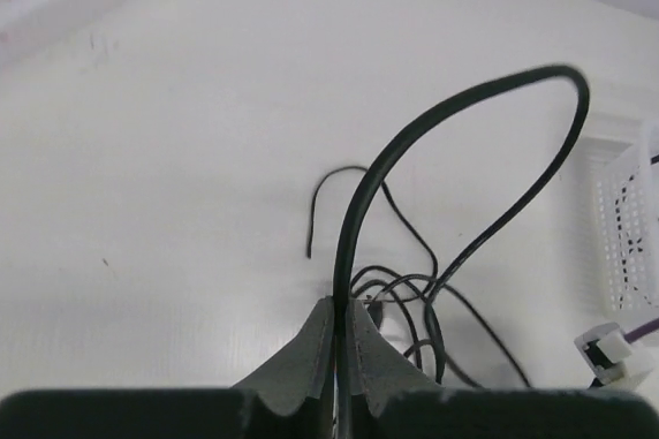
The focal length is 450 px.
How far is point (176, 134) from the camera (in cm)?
42.7
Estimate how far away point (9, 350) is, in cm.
36.0
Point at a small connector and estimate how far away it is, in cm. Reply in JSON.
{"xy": [621, 364], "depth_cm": 32.4}
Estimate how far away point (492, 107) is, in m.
0.551
